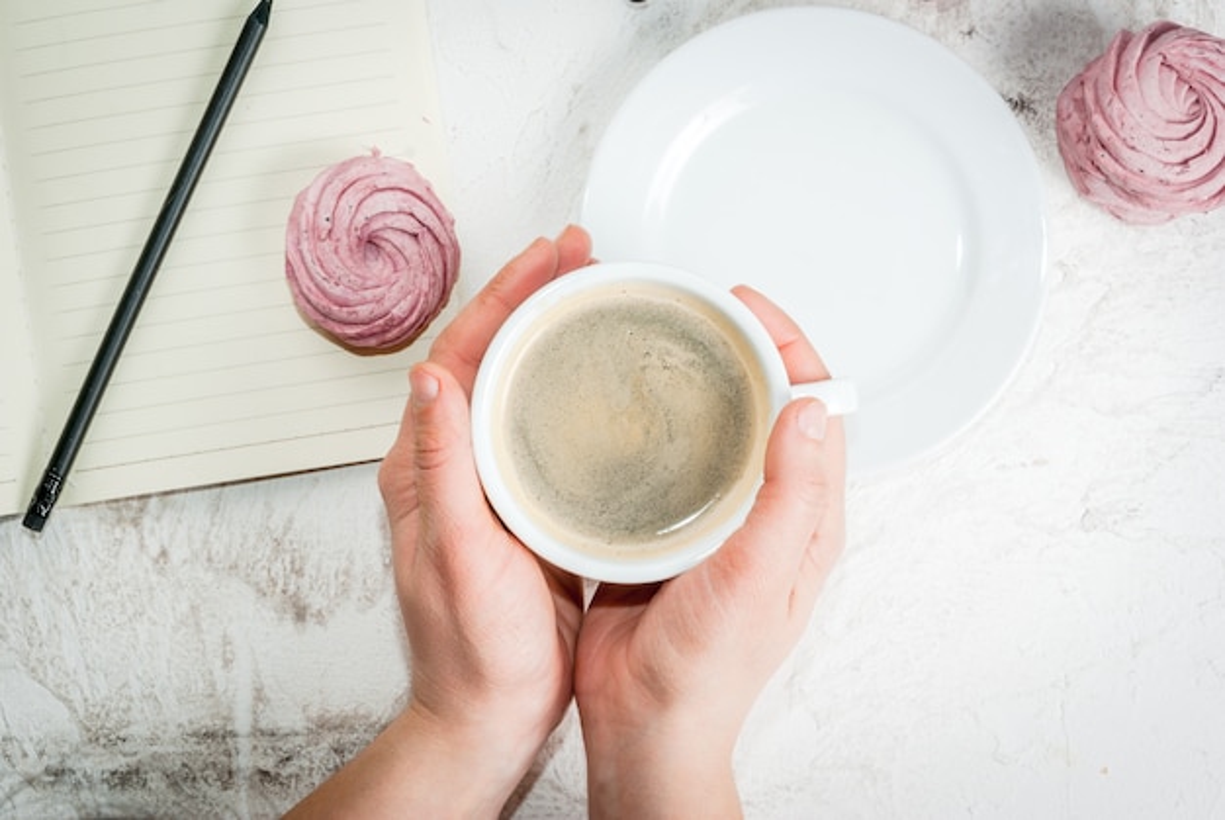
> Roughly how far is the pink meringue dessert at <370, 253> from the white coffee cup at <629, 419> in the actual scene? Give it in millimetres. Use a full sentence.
Measured point to point, the pink meringue dessert at <370, 253> and the white coffee cup at <629, 419> are 110 millimetres apart.
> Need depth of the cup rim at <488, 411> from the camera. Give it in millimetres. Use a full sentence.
The cup rim at <488, 411> sits 404 millimetres from the camera.
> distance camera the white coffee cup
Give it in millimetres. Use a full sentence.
The distance from the camera to the white coffee cup is 413 millimetres.
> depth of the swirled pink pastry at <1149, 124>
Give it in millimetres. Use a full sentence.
The photo places the swirled pink pastry at <1149, 124> at a depth of 443 millimetres.
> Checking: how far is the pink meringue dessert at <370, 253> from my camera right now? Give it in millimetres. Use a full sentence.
The pink meringue dessert at <370, 253> lies at roughly 461 millimetres from the camera.
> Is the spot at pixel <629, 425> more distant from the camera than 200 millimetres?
yes
